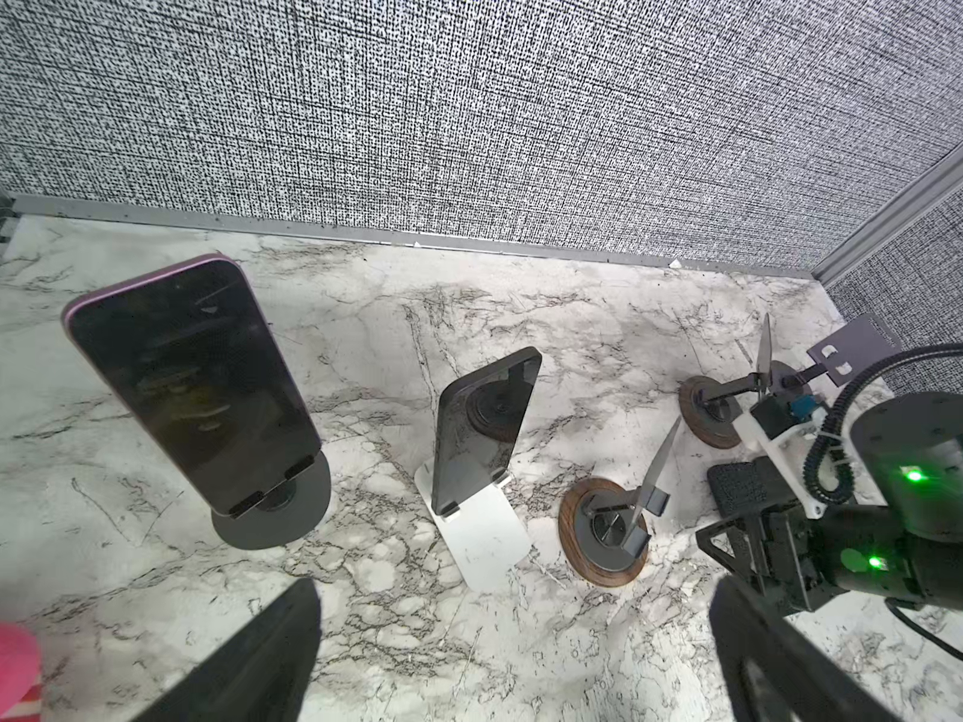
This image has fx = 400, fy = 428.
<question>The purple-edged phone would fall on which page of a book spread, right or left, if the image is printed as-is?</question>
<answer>Left</answer>
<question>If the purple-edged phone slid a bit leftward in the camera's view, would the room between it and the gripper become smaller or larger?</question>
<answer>Larger</answer>
